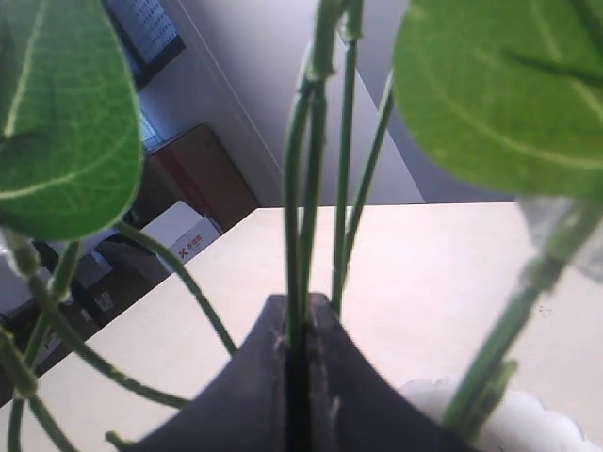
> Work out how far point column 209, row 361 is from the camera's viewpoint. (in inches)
Looks like 16.2in.
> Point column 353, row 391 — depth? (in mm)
75mm or so.
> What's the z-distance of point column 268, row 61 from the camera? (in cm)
Around 127.2cm.
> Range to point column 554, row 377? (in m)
Close to 0.231m.
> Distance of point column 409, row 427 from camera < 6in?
Yep.
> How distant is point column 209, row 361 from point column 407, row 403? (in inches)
They're about 14.5in apart.
